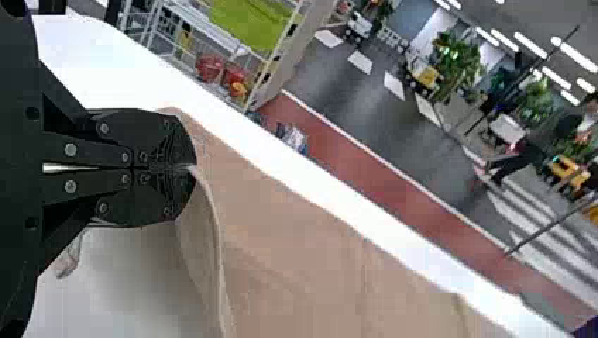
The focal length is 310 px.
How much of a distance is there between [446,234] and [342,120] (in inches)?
62.26

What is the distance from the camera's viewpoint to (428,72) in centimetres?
640.5

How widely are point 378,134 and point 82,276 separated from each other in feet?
12.18

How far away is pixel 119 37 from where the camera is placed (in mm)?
551

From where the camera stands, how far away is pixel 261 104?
8.447ft

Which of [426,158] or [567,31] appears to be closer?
[426,158]

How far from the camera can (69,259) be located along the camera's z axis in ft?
0.83

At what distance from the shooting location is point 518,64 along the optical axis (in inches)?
216.52

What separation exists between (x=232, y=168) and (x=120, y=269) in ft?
0.70

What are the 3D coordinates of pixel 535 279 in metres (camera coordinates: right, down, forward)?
(2.298, 1.093, 2.942)

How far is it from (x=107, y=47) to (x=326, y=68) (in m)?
4.58

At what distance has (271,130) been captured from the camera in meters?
2.35

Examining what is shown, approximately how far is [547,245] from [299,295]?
16.211ft

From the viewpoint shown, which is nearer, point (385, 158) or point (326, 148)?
point (326, 148)

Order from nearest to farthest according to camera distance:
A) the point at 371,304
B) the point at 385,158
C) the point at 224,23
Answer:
the point at 371,304, the point at 224,23, the point at 385,158

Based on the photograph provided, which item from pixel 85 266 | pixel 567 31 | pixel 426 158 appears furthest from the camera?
pixel 567 31

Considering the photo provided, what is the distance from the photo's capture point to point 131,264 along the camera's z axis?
277 millimetres

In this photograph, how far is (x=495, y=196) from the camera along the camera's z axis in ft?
14.52

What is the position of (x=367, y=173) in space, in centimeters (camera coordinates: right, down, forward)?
(60.3, 5.6, 270.4)

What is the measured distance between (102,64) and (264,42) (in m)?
1.00

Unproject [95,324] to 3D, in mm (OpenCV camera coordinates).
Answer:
(-156, 121, 232)

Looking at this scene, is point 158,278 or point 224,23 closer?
point 158,278

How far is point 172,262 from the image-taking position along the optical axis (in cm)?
29.7
